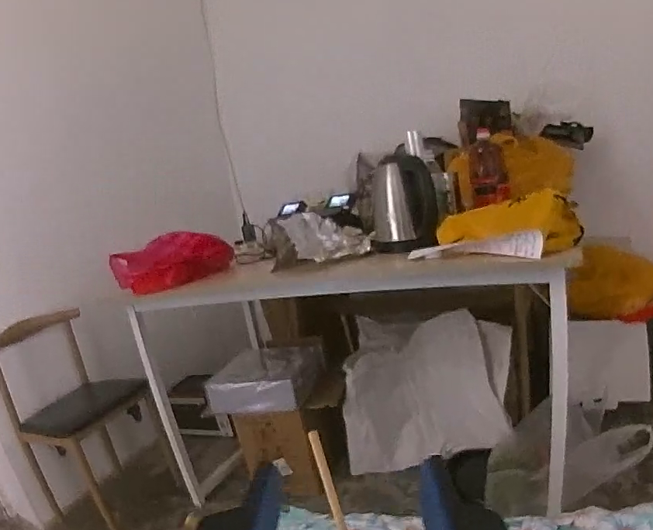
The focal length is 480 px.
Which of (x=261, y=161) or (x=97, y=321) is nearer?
(x=97, y=321)

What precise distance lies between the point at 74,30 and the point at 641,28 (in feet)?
7.69

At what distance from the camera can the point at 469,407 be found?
136.4 cm

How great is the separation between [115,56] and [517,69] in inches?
68.30

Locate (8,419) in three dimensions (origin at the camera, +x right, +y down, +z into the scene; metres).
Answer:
(-1.089, 0.460, 1.294)

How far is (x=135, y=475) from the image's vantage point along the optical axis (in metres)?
1.60

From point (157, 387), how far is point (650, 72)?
2173mm

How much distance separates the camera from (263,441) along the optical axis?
51.53 inches

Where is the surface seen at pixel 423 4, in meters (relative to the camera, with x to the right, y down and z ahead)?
(0.410, -1.208, 1.909)

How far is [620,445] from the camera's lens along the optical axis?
877 mm

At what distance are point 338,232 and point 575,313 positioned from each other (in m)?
1.04

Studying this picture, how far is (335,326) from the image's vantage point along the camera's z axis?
206.0cm

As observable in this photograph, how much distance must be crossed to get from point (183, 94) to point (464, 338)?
1828 millimetres

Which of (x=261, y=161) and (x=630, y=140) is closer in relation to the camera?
(x=630, y=140)

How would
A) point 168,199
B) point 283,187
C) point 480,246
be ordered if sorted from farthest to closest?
point 283,187, point 168,199, point 480,246

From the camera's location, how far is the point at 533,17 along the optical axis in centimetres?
170.6

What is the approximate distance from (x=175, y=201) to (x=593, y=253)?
6.086 ft

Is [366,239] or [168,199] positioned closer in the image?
[366,239]

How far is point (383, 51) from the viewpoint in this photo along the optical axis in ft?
6.67

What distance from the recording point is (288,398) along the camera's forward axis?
125.9cm

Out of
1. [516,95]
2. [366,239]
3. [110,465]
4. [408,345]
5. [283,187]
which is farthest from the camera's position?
[283,187]

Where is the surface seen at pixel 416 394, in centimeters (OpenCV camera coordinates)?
(27.3, 39.2, 139.7)

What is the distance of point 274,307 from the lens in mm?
1881
